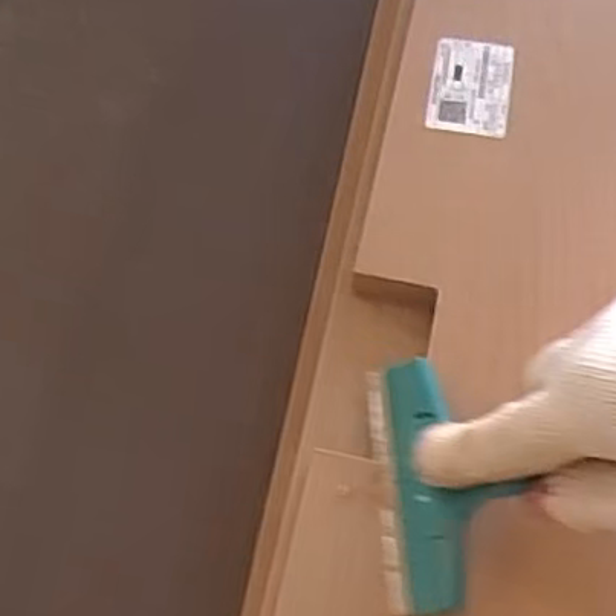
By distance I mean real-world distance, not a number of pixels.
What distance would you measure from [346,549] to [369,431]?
5.0cm

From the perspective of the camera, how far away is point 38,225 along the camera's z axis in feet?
1.931

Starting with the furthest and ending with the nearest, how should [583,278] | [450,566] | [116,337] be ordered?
1. [116,337]
2. [583,278]
3. [450,566]

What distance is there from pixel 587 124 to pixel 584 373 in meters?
0.209

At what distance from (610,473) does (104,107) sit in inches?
16.53

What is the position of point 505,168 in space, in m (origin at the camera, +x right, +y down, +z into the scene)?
(0.097, -0.069, 0.450)

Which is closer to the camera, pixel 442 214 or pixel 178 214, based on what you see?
pixel 442 214

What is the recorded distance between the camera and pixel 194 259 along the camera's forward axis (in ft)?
1.975

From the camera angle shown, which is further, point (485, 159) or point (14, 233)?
point (14, 233)

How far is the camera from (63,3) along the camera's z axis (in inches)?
24.32

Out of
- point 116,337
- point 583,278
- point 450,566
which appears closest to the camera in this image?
point 450,566

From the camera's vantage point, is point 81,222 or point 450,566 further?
point 81,222

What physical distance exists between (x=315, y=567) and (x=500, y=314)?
0.464 feet

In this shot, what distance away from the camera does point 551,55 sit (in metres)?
0.478

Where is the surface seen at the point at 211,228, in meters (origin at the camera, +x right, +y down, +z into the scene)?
(-0.063, -0.052, 0.607)

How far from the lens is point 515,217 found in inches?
17.40

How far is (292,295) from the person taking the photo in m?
0.610

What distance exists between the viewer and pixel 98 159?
0.600m

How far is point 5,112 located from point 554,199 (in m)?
0.363

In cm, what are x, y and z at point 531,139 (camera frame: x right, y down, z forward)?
(11.1, -8.4, 45.4)

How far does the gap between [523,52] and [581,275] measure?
12.8 centimetres

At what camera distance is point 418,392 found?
382mm

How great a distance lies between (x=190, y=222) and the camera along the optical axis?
60.4cm
